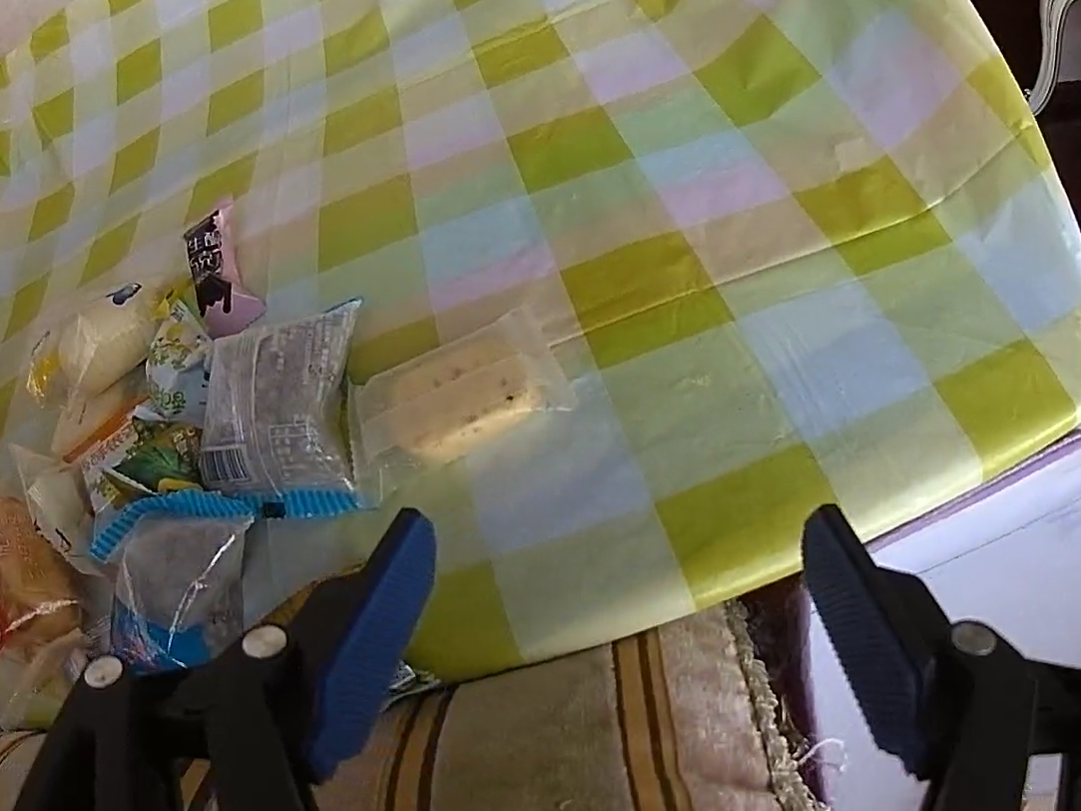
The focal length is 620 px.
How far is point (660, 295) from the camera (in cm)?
24.6
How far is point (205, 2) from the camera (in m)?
0.410
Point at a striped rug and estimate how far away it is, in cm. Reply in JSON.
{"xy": [584, 803], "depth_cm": 12.6}
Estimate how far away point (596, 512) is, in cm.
19.8
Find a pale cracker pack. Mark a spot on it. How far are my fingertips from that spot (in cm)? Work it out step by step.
Where the fingertips would meet: pixel (625, 531), depth ≈ 12.9 cm
Pale cracker pack: pixel (454, 404), depth ≈ 20.8 cm
Ahead = object depth - fingertip depth = 20.8 - 12.9 = 7.9 cm
Right of the fingertips ≈ -5.9 cm
Down from the fingertips ≈ -2.2 cm
Straight-line distance = √(ahead² + right² + down²) = √(7.9² + (-5.9)² + (-2.2)²) = 10.1 cm
